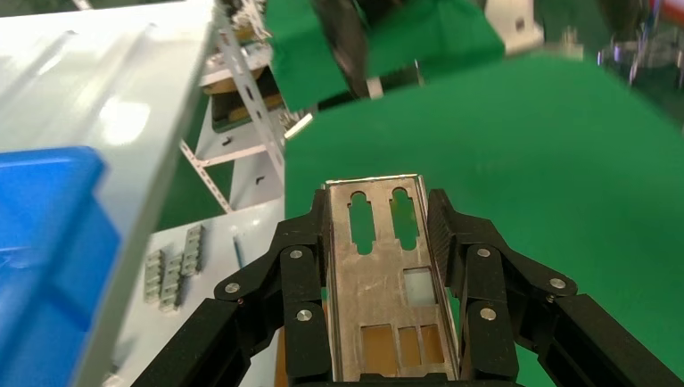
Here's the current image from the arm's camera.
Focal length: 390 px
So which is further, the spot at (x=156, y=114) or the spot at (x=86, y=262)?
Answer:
spot at (x=156, y=114)
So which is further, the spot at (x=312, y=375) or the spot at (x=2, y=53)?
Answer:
spot at (x=2, y=53)
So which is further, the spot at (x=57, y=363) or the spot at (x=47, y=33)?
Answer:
spot at (x=47, y=33)
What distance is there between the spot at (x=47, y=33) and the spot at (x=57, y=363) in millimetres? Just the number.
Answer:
445
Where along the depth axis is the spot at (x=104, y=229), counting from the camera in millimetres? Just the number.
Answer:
212
